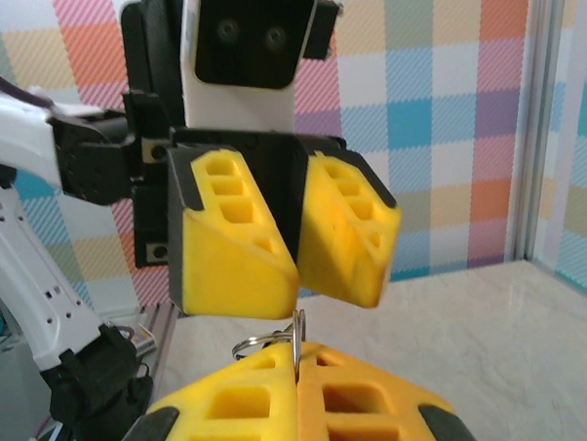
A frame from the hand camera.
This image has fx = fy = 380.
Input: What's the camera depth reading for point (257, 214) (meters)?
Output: In this image, the depth of point (257, 214) is roughly 0.115m.
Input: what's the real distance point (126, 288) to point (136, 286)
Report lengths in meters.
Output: Point (126, 288) and point (136, 286) are 0.019m apart.
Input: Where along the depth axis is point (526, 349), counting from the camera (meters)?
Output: In this image, the depth of point (526, 349) is roughly 0.544m.
